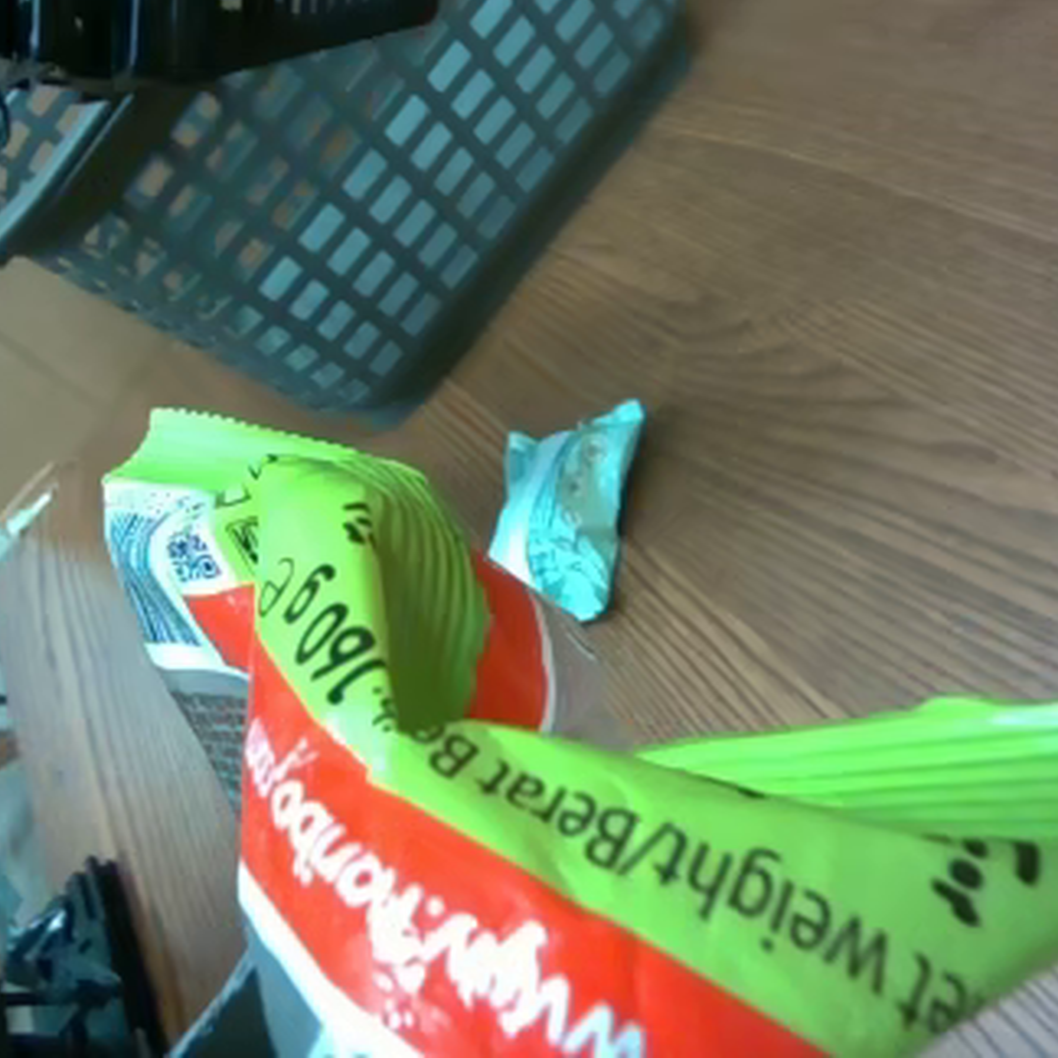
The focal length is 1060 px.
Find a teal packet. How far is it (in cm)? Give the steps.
Location: (566, 471)
Opposite edges: (508, 490), (617, 511)
Size in the image = √((617 - 508)² + (511 - 490)²) = 111 px
Actual size ≈ 5.4 cm
Depth = focal length · actual size / size in the image = 1060 · 5.4 / 111 = 51.6 cm
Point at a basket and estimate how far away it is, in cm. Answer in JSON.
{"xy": [311, 207], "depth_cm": 55.6}
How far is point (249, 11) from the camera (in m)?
0.258
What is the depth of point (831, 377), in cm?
49.3
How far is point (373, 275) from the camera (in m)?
0.601
